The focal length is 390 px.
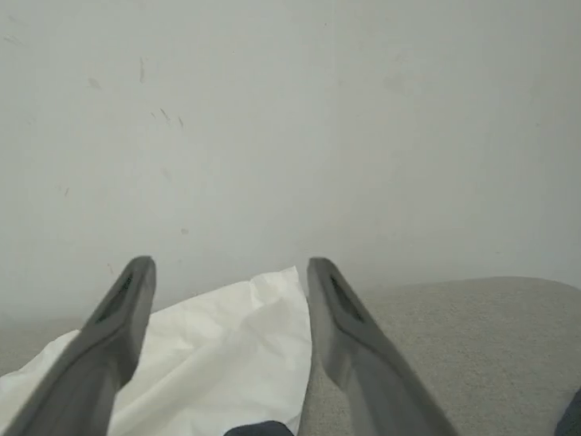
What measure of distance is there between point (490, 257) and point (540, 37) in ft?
0.940

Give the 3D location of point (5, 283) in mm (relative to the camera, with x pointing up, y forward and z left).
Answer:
(-104, 556, 448)

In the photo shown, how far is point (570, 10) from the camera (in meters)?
0.477

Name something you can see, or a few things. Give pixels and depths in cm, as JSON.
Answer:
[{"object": "garment", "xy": [203, 379], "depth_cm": 30.5}]

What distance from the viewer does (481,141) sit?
0.530 m

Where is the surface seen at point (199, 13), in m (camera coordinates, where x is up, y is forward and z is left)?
(0.235, 0.440, 0.105)

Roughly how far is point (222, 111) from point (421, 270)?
0.360 meters

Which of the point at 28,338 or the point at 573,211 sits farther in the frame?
the point at 573,211

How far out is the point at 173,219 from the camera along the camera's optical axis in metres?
0.537

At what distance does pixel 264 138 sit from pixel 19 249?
40.3 centimetres

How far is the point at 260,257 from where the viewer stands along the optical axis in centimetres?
57.1

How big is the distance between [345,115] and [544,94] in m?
0.240

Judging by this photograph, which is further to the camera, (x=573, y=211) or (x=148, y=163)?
(x=573, y=211)

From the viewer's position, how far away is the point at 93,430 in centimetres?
6.4

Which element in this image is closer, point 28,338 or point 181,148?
point 28,338

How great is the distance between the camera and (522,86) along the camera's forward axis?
506mm

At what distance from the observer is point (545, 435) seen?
0.879ft

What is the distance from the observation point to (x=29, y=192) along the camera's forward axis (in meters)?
0.504
